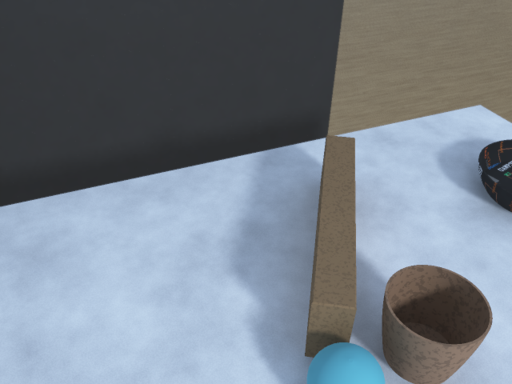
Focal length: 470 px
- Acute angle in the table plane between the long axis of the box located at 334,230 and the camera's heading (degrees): 9
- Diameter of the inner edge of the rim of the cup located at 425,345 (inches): 2.2
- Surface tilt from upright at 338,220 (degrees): 90
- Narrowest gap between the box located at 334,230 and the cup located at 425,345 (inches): 0.7
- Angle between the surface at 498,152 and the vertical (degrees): 24
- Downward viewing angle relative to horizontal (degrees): 37
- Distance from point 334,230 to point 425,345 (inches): 3.7
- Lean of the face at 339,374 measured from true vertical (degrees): 65
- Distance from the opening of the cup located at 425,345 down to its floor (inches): 1.8
